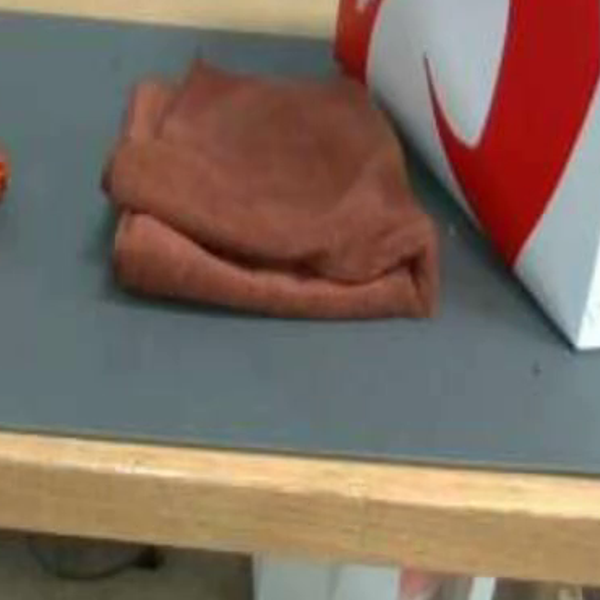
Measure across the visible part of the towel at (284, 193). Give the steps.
True size ≈ 13.7 cm
Edges: (104, 175), (419, 207)
Size in pixels = sqrt((419 - 104)^2 + (207 - 175)^2) = 317 px
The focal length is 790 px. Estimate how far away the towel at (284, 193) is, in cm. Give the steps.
Depth = focal length * true size / size in pixels = 790 * 13.7 / 317 = 34.1 cm
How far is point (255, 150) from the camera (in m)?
0.400
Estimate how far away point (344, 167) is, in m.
0.386
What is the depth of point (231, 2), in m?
0.693
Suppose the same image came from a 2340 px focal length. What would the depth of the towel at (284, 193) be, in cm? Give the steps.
Depth = focal length * true size / size in pixels = 2340 * 13.7 / 317 = 101.1 cm
